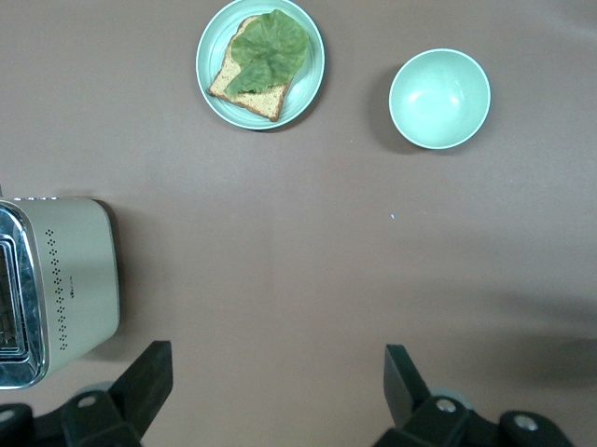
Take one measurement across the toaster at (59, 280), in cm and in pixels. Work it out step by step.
True size ≈ 24.5 cm
Opposite edges: (59, 197), (59, 368)
Size in the image = 368 - 197 = 171 px
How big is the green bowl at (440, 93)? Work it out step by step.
True size ≈ 13.5 cm
Opposite edges: (389, 98), (490, 98)
Size in the image = 490 - 389 = 101 px
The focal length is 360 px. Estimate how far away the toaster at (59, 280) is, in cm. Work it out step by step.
Distance from the camera = focal length · true size / size in the image = 360 · 24.5 / 171 = 51.6 cm
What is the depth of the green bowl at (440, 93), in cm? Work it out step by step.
Distance from the camera = focal length · true size / size in the image = 360 · 13.5 / 101 = 48.1 cm
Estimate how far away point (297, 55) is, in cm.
53.1
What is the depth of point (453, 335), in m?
0.574
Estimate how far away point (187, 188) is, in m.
0.601
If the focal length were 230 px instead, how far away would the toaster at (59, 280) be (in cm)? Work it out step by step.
Distance from the camera = focal length · true size / size in the image = 230 · 24.5 / 171 = 33.0 cm
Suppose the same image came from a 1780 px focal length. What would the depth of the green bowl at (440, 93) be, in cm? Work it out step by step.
Distance from the camera = focal length · true size / size in the image = 1780 · 13.5 / 101 = 237.9 cm
